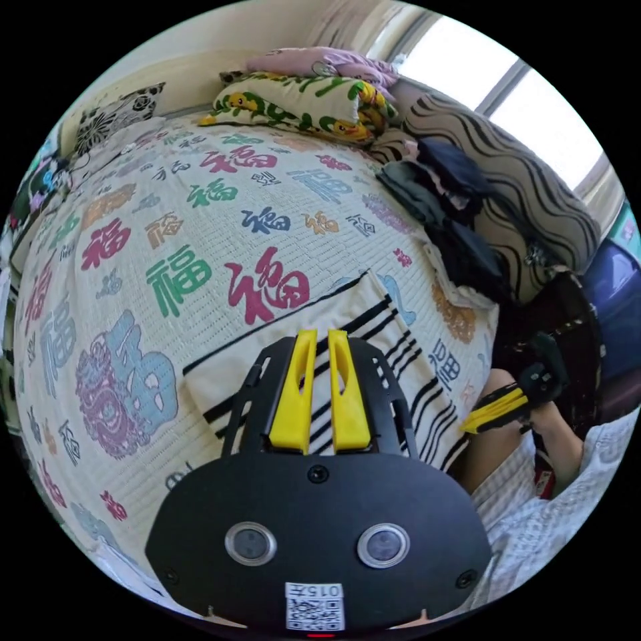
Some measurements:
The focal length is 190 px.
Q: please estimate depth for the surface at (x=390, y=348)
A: Roughly 26.8 cm from the viewpoint.
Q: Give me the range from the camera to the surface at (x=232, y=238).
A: Roughly 26.1 cm from the viewpoint.
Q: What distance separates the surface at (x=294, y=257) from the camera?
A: I'd say 28.3 cm.
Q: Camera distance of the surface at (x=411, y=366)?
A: The depth is 27.6 cm.
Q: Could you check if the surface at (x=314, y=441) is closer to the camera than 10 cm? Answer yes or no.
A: no
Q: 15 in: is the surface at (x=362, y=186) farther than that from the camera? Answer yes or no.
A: yes
